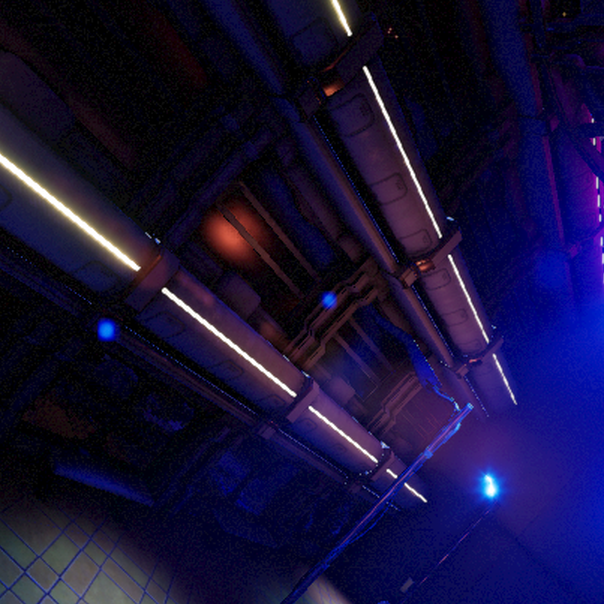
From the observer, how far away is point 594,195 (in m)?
14.2

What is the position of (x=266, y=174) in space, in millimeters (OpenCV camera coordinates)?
(-737, -2390, 9083)

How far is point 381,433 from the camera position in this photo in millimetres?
15019

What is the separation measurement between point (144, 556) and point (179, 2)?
31.4 feet

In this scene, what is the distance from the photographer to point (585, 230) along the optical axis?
1510 centimetres

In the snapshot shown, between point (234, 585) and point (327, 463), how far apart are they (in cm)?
401

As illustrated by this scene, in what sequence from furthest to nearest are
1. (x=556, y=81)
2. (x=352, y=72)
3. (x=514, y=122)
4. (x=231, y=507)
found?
(x=231, y=507), (x=514, y=122), (x=556, y=81), (x=352, y=72)

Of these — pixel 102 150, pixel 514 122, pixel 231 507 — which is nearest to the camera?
pixel 102 150

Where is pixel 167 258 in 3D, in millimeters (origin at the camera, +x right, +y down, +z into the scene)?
(-2072, -654, 7051)

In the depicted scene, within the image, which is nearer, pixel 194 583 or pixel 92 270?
pixel 92 270

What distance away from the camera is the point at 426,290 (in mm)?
12229

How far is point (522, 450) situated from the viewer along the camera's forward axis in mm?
17480

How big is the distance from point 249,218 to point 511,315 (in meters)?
11.9

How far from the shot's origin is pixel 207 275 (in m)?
9.00

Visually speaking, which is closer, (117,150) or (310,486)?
(117,150)

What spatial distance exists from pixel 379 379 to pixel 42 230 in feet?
36.0

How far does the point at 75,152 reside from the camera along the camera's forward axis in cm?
663

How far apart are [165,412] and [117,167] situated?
5460 millimetres

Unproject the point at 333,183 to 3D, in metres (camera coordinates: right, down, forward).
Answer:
(0.51, -2.19, 9.14)

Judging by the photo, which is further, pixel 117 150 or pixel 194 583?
pixel 194 583

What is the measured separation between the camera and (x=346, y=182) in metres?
9.09

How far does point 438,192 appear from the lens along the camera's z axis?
1140cm

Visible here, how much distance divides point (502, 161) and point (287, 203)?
21.1 ft
